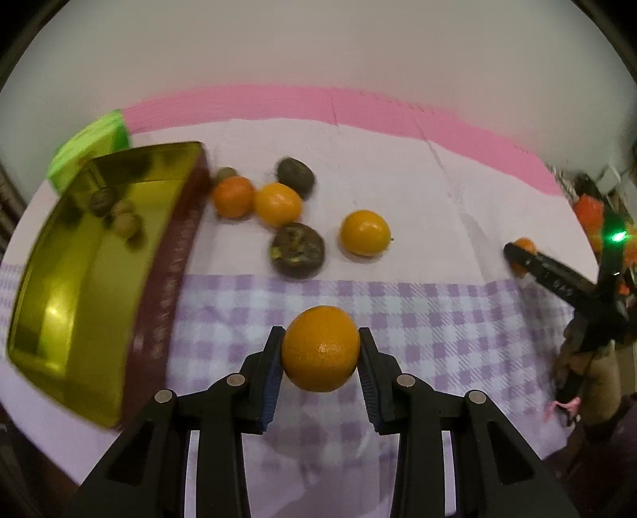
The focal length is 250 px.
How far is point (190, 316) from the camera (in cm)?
16.0
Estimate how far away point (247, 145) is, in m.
0.262
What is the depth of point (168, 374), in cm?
13.7
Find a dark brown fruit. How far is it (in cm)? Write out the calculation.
Position in the image: (297, 249)
Endpoints: (273, 239), (322, 263)
Span in pixels = √((322 - 273)² + (263 - 239)²) = 55 px
Real span ≈ 4.1 cm
Depth = focal length · real span / span in pixels = 250 · 4.1 / 55 = 18.6 cm
